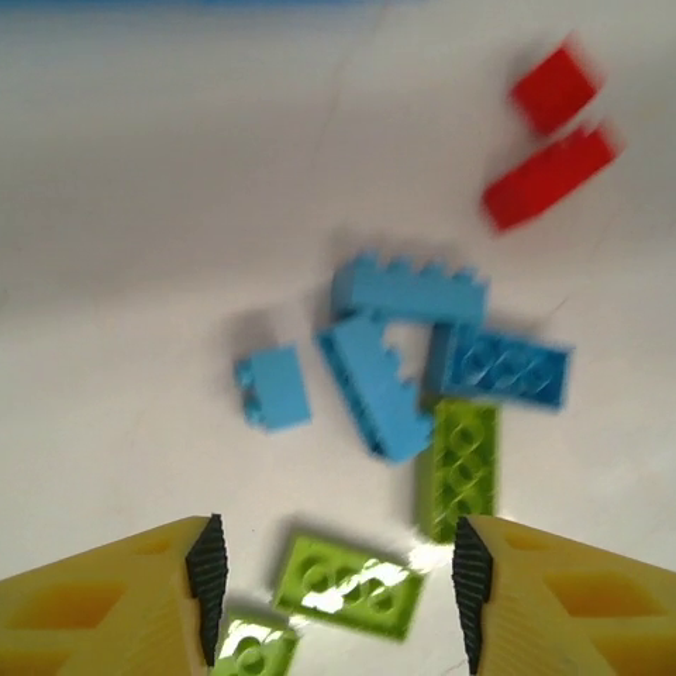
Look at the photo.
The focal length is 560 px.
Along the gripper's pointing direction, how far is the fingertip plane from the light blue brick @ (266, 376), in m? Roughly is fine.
0.12 m more.
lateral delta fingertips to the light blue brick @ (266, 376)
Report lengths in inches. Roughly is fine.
Roughly 1 in to the left for the light blue brick @ (266, 376).
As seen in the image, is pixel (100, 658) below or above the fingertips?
In the image, pixel (100, 658) is below the fingertips.
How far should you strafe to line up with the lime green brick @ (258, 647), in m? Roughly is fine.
About 0.03 m to the left.
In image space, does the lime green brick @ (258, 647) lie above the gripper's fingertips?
No.
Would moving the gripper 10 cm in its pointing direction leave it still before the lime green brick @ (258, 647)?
No
